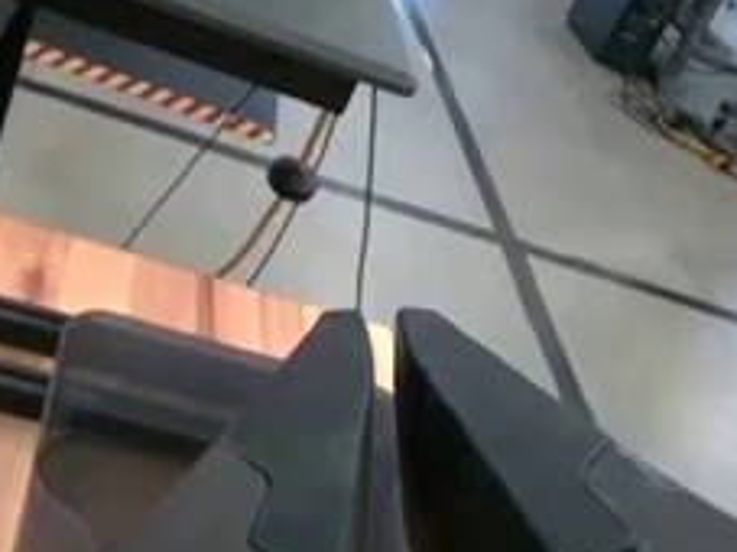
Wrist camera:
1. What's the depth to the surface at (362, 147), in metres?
3.220
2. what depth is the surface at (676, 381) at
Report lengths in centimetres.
285.4
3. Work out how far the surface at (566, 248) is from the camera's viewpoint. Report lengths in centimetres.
324.6
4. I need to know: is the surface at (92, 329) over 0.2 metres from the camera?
Yes
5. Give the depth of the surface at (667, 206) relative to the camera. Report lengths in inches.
153.2
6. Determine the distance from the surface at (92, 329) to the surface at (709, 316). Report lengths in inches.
114.7
